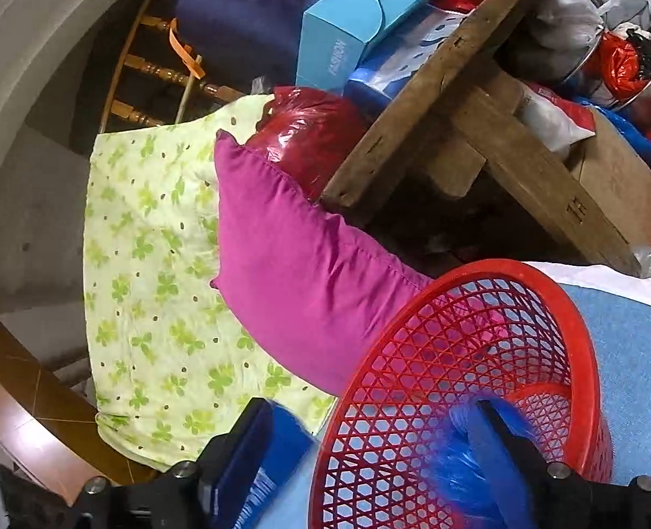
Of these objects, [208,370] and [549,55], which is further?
[208,370]

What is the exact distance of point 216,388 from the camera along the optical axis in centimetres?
108.7

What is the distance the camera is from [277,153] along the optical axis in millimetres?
402

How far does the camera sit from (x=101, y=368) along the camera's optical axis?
3.721 ft

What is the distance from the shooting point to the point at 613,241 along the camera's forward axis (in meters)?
0.42

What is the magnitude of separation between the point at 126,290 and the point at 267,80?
37.85 inches

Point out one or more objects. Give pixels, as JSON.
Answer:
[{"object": "crumpled blue plastic bag", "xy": [460, 488]}]

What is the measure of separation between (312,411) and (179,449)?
58.0 cm

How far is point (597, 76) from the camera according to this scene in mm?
613

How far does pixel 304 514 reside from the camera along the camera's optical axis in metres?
0.55

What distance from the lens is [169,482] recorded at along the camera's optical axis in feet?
0.22

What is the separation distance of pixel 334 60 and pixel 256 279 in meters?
0.35

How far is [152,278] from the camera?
113.5 centimetres

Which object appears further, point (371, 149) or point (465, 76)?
point (465, 76)

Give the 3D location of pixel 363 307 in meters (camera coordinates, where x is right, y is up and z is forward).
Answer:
(0.037, -0.042, 0.323)

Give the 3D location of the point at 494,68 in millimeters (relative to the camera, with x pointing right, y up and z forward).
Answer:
(256, 332, 423)

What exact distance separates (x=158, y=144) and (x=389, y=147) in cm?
91.4

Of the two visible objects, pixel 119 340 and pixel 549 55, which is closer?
pixel 549 55
